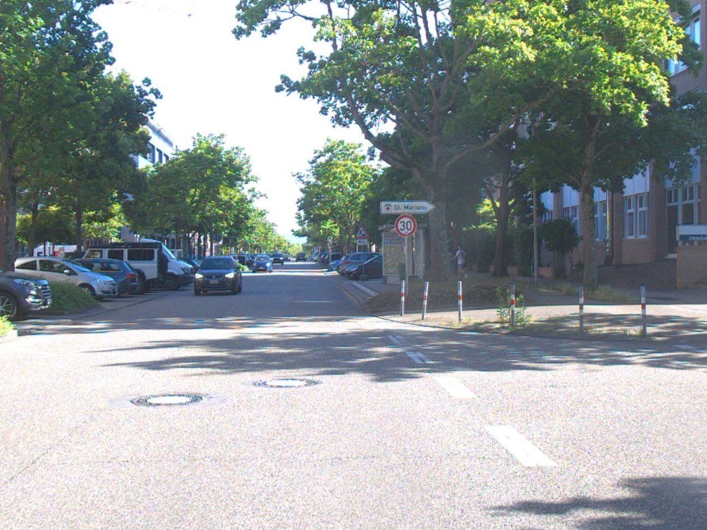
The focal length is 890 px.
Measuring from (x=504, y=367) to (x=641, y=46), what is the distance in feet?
40.5

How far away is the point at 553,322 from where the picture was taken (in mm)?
18745

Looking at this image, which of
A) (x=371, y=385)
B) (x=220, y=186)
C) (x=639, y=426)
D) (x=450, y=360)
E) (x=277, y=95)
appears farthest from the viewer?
(x=220, y=186)

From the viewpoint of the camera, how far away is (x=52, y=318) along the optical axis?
2270 centimetres

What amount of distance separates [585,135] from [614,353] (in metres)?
18.2

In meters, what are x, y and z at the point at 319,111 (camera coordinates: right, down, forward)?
(-1.27, -5.42, 32.74)

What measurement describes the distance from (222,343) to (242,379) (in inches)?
181

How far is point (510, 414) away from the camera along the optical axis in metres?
8.27

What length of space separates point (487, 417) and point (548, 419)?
1.74 feet

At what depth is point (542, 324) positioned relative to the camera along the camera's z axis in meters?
18.3

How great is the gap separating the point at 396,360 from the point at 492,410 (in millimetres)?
4108

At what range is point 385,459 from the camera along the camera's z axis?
254 inches

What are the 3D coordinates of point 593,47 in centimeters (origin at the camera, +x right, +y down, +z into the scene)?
(542, -468, 2012)

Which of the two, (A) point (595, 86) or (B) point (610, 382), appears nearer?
(B) point (610, 382)

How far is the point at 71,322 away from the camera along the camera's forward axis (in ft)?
70.2

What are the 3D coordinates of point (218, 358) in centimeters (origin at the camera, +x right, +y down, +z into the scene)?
(-199, 130, 1292)

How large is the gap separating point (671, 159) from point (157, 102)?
1582 cm

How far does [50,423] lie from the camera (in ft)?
25.9

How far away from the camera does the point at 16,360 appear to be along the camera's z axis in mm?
13475

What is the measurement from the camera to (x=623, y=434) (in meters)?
7.33

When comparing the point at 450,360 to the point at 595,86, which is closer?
the point at 450,360

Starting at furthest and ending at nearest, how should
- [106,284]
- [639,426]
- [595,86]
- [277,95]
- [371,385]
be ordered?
[106,284] → [277,95] → [595,86] → [371,385] → [639,426]

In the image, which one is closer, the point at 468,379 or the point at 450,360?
the point at 468,379
